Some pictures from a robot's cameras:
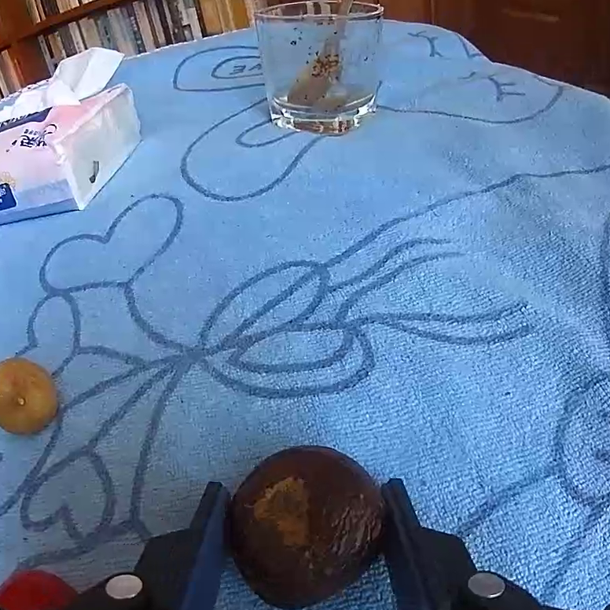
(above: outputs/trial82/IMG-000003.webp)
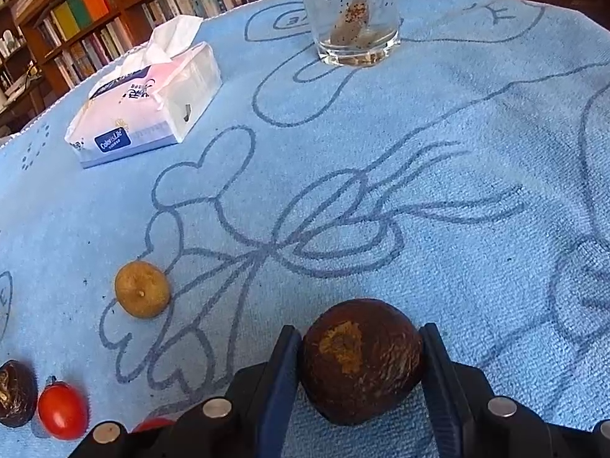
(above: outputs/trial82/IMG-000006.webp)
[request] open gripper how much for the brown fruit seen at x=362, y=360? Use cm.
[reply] Around 3.8 cm, I'd say.
